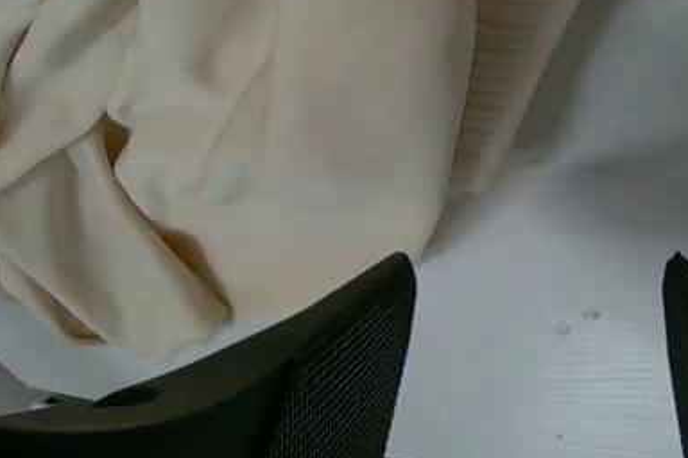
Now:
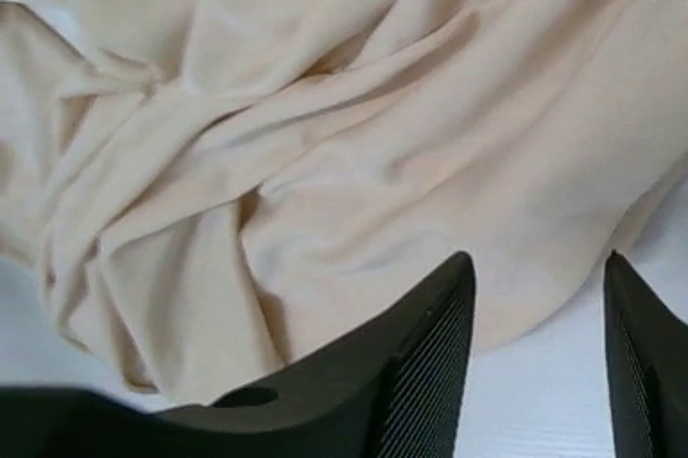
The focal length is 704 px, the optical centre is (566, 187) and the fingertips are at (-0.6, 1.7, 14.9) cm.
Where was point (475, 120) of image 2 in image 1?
out of view
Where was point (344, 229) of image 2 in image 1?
[197, 156]
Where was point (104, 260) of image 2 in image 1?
out of view
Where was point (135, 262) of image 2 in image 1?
[15, 213]
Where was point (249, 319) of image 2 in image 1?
[160, 262]
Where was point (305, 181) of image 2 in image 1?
[142, 99]
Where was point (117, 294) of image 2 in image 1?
[6, 249]
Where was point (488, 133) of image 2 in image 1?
[268, 6]
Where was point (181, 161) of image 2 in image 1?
[9, 96]
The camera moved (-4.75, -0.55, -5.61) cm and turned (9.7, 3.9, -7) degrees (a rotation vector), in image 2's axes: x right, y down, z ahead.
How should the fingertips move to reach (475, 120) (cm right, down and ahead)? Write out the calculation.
Same point in image 1: out of view, so can't triangulate
Depth by eye ≈ 21.1 cm
Right of the camera = (x - centre x) × depth / focal length = (475 - 566) × 21.1 / 704 = -2.7 cm
Down from the camera = (y - centre y) × depth / focal length = (120 - 187) × 21.1 / 704 = -2.0 cm
Offset = (right, down, depth) - fingertips = (-2.7, -2.0, 21.1) - (-0.6, 1.7, 14.9) = (-2.1, -3.7, 6.2) cm
Is that point where the fingertips would close? no
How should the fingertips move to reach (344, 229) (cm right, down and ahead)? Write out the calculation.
Same point in image 1: (197, 156)
Lens distortion: small
Corrected for the turn = (197, 156) rotated by (-9.7, -3.9, 7) degrees = (132, 227)
Parallax in x = 132 - 344 = -212 px
Pixels from centre = 132 - 566 = -434 px
Depth = (focal length × move right - pixels from centre × move ahead) / parallax = (704 × (-4.75) - (-434) × (-5.61)) / (-212) = (-3344 - 2434.74) / (-212) = -5778.74 / (-212) = 27.3 cm
Right of the camera = (x - centre x) × depth / focal length = (344 - 566) × 27.3 / 704 = -8.6 cm
Down from the camera = (y - centre y) × depth / focal length = (229 - 187) × 27.3 / 704 = 1.6 cm
Offset = (right, down, depth) - fingertips = (-8.6, 1.6, 27.3) - (-0.6, 1.7, 14.9) = (-8.0, -0.1, 12.4) cm
Is that point where the fingertips would close? no
